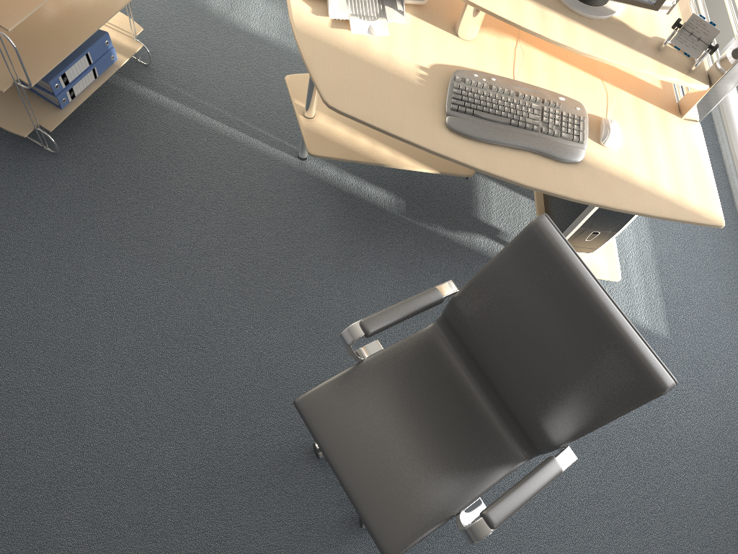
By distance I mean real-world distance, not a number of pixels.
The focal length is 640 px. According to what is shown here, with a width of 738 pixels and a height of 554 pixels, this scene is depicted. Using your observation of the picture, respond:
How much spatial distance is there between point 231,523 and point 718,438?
1.89m

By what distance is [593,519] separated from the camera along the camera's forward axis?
230 cm

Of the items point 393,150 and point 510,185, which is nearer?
point 393,150

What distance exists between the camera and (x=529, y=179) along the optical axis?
1.96 metres

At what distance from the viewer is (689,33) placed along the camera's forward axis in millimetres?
2017

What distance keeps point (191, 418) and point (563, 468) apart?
48.9 inches

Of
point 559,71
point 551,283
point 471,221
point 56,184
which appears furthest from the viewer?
point 471,221

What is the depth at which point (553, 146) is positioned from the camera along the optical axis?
6.61 feet

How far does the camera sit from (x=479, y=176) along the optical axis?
2859 mm

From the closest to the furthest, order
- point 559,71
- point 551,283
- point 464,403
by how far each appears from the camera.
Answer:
point 551,283
point 464,403
point 559,71

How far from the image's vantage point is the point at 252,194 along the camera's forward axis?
2.60m

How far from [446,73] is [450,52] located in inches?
3.8

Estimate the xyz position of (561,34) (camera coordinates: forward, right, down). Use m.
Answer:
(2.03, 0.61, -0.77)

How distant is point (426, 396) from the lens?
6.02 feet

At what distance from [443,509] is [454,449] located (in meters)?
0.17

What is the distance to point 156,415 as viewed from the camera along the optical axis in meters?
2.17

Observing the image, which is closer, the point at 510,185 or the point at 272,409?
the point at 272,409

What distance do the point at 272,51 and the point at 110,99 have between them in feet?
2.46

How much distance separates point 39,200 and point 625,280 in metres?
2.40

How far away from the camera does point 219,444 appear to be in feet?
7.12

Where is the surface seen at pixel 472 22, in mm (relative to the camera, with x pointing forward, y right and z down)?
(2093, 339, -835)

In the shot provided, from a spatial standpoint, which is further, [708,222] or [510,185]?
[510,185]

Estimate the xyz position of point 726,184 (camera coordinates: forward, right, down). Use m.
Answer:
(3.12, 1.75, -0.45)
